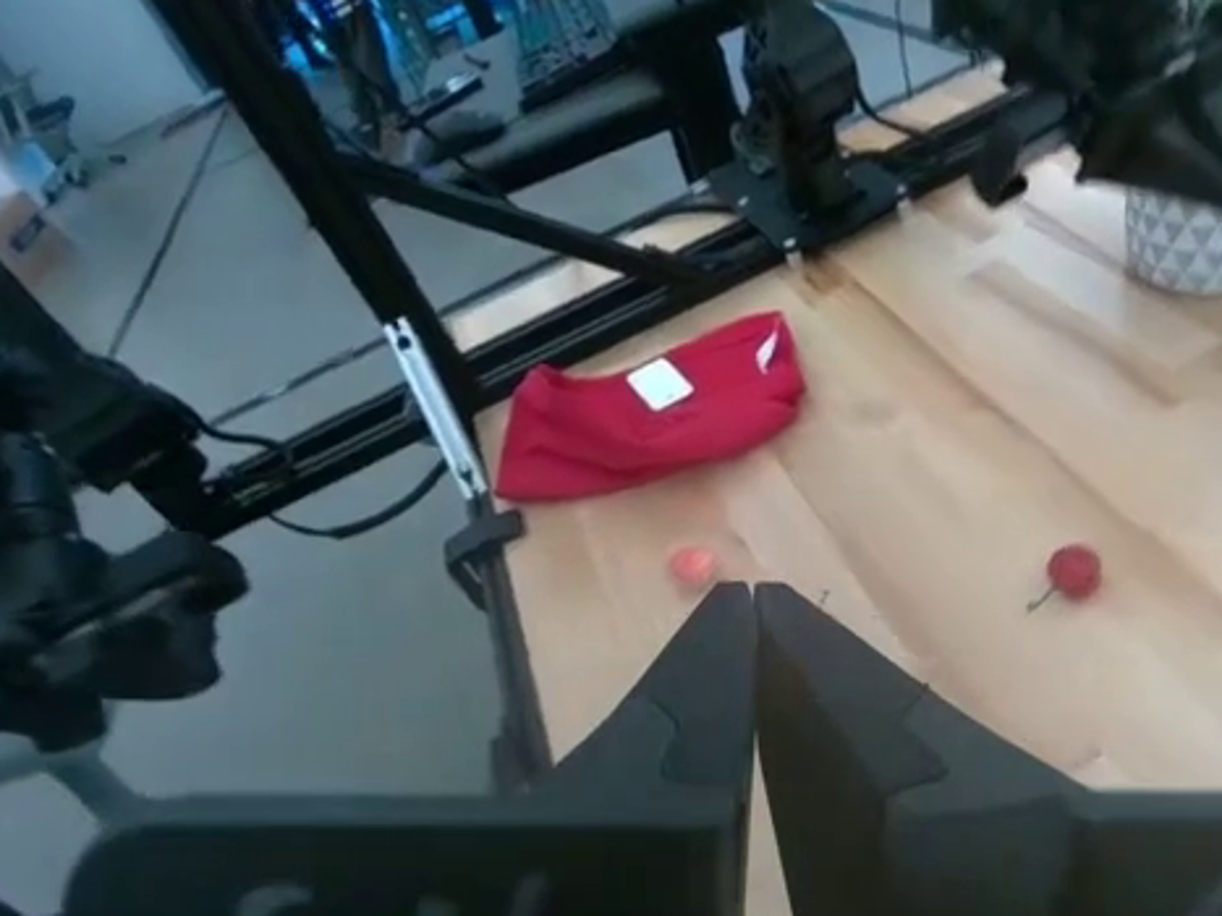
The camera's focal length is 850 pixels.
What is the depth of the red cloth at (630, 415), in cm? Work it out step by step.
Real span ~ 22.5 cm
Opposite edges: (503, 446), (801, 375)
Span in pixels = sqrt((801 - 503)**2 + (446 - 375)**2) = 306 px
Depth = focal length * real span / span in pixels = 850 * 22.5 / 306 = 62.5 cm
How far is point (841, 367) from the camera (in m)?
0.622
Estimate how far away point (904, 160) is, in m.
0.774
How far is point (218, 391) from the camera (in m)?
2.897
